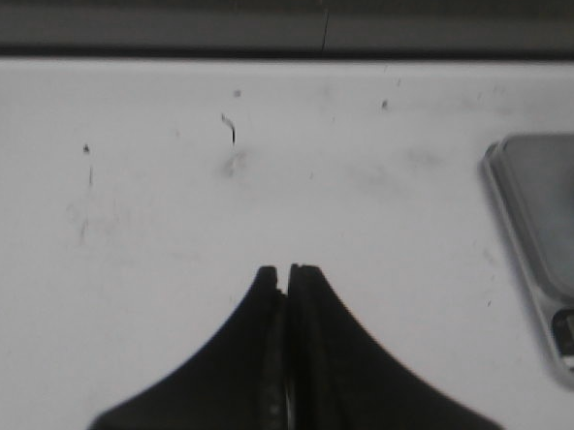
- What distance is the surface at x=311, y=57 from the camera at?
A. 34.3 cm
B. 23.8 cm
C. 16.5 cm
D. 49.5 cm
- D.
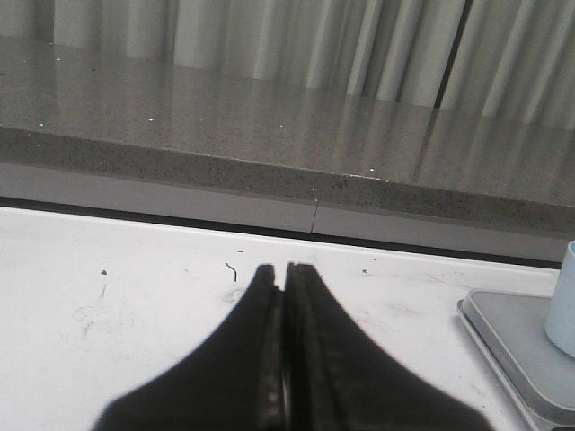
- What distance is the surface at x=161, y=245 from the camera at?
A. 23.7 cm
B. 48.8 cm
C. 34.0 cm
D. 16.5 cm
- B.
